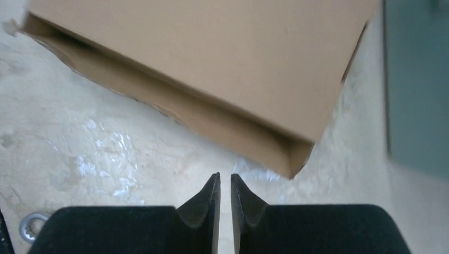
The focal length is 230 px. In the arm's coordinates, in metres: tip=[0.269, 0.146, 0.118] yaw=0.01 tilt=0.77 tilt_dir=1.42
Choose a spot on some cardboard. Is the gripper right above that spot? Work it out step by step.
Cardboard: pixel (236, 63)
Where the gripper would land: (212, 148)
Gap right in the image ≈ 0.016 m
Gap up in the image ≈ 0.079 m
Image right, in the arm's axes = (cos(yaw), sin(yaw)) = (cos(0.01), sin(0.01)) = (1.000, 0.010)
Image up, in the arm's axes = (-sin(yaw), cos(yaw)) = (-0.010, 1.000)
Move = gap right × image right + gap up × image up = 0.016 × (1.000, 0.010) + 0.079 × (-0.010, 1.000) = (0.015, 0.079) m
Goal = tip + move = (0.269, 0.146) + (0.015, 0.079) = (0.284, 0.225) m
Length of the move = √(0.015² + 0.079²) = 0.080 m
Lined up (within 0.02 m)? 0.080 ≥ 0.02, so no
